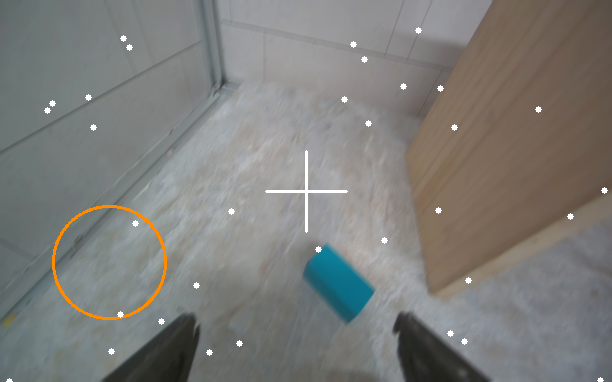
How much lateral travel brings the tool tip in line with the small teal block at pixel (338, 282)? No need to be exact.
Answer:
right: 31 mm
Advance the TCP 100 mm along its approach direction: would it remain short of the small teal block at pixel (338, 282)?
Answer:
nope
